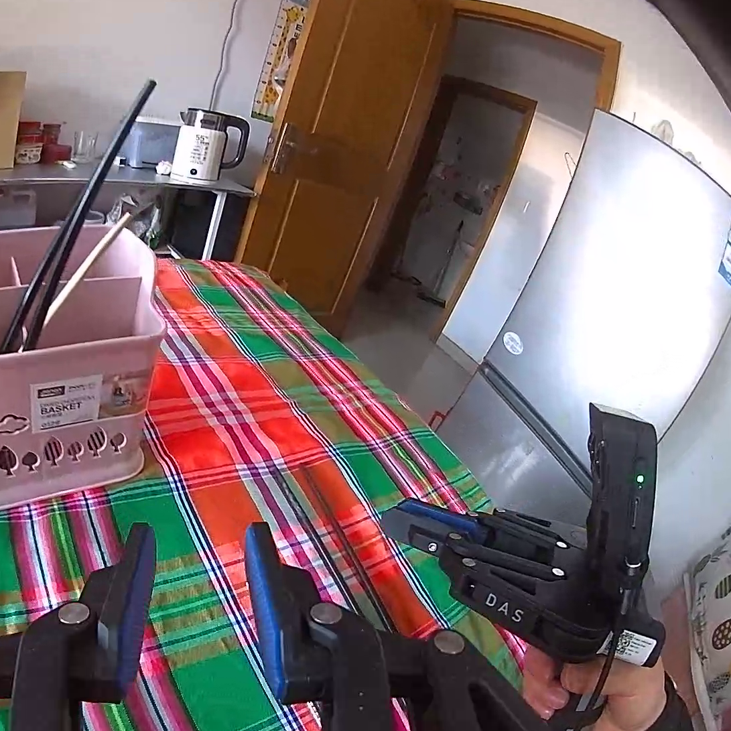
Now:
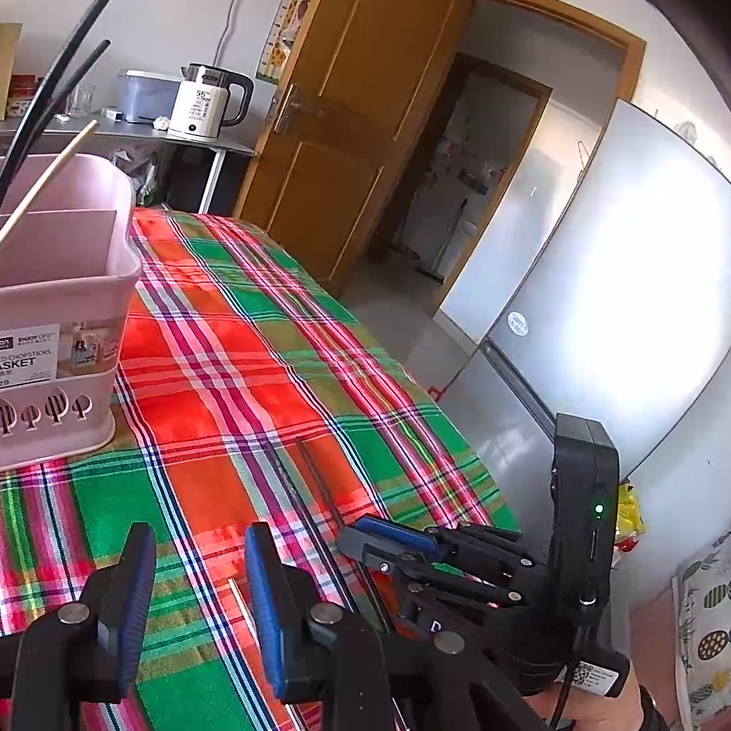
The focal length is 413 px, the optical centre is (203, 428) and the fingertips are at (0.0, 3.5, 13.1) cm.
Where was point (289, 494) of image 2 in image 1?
[295, 512]
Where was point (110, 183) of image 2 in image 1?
[135, 252]
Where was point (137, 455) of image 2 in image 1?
[164, 483]
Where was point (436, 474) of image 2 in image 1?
[428, 489]
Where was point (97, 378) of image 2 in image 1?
[131, 418]
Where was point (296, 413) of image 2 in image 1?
[299, 442]
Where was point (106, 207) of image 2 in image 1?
[133, 274]
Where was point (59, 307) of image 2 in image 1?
[104, 362]
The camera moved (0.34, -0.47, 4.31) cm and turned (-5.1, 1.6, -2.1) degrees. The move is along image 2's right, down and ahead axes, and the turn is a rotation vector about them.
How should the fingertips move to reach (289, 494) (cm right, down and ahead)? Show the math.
In image 1: (295, 512)
Lens distortion: small
Without the rotation = (295, 512) rotated by (5.1, -1.6, 2.1) degrees = (279, 477)
Shift in y = 477 - 494 = -17 px
Pixels from centre = 477 - 428 = 49 px
Depth = (focal length × move down - pixels from centre × move ahead) / shift = (413 × (-0.47) - 49 × 4.31) / (-17) = (-194.11 - 211.19) / (-17) = -405.3 / (-17) = 23.8 cm
Right of the camera ≈ 5.1 cm
Down from the camera ≈ 3.9 cm
From the fingertips = (right, down, depth) - fingertips = (5.1, 3.9, 23.8) - (0.0, 3.5, 13.1) = (5.1, 0.4, 10.7) cm
Would the fingertips close on that exact spot? no
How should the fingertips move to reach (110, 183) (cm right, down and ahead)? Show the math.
In image 1: (135, 252)
Lens distortion: too large to triangulate
Depth by eye ≈ 18.0 cm
Right of the camera ≈ -4.7 cm
Down from the camera ≈ -12.5 cm
From the fingertips = (right, down, depth) - fingertips = (-4.7, -12.5, 18.0) - (0.0, 3.5, 13.1) = (-4.7, -16.0, 4.9) cm
Would the fingertips close on that exact spot? no
